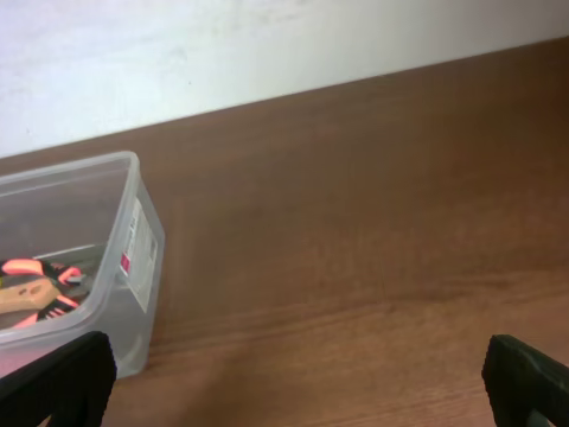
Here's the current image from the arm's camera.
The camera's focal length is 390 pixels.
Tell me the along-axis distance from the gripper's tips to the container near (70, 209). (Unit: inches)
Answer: About 11.5 in.
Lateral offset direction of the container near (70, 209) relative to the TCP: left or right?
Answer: Pretty sure it's left.
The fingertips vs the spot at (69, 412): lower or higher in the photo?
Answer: The fingertips are higher in the photo.
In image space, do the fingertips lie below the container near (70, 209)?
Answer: Yes.
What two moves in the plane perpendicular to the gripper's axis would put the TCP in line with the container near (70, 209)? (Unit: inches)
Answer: Shift 9.5 in to the left and 3.6 in down.
